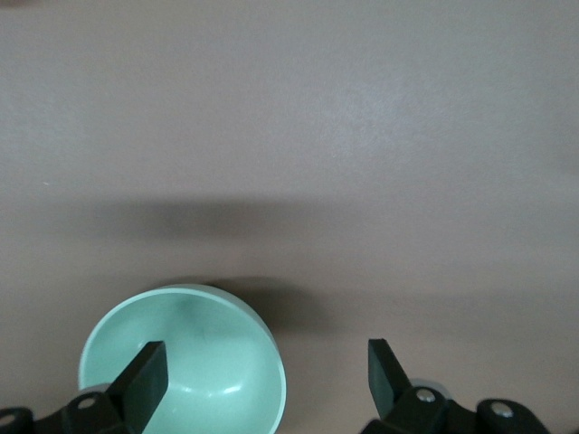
Align with the green bowl at x=226, y=389: left or right?
Left.

How far forward is the green bowl at x=226, y=389, measured from the fingertips along where the gripper points, in cm?
9.7 cm.

on the wrist cam picture how far up or down is the green bowl at x=226, y=389 from where the fingers aim
Report lengths in cm.
Down by 8.4 cm.

